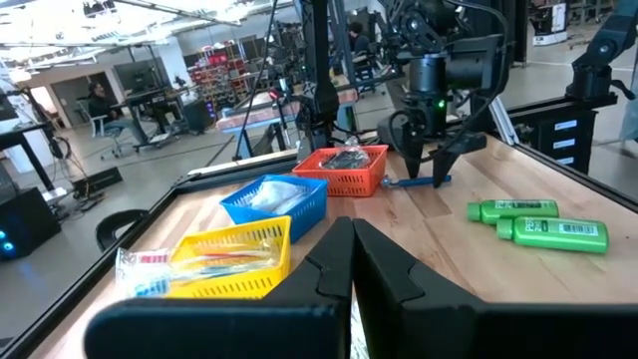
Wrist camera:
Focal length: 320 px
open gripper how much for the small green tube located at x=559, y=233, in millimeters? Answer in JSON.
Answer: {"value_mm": 32}
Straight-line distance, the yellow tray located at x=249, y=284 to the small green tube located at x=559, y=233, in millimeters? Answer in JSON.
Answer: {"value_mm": 334}
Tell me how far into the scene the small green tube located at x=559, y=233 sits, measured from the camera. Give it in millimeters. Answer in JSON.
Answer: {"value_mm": 337}
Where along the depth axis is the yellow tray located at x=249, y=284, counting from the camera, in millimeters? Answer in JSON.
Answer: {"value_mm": 348}
